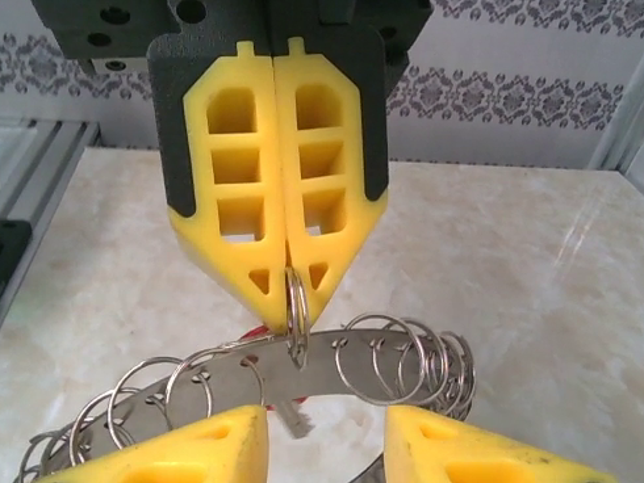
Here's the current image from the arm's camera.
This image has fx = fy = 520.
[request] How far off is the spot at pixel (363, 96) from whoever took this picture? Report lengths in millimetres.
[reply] 119 mm.
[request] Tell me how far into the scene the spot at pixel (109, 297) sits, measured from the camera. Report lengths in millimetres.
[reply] 422 mm.
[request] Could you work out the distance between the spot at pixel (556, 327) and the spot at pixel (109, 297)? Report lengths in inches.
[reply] 15.2 in.
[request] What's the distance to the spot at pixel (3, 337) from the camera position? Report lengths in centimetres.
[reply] 37.8 cm.
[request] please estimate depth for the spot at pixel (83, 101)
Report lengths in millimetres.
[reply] 628 mm.
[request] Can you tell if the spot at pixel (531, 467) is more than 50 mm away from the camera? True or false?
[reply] True.
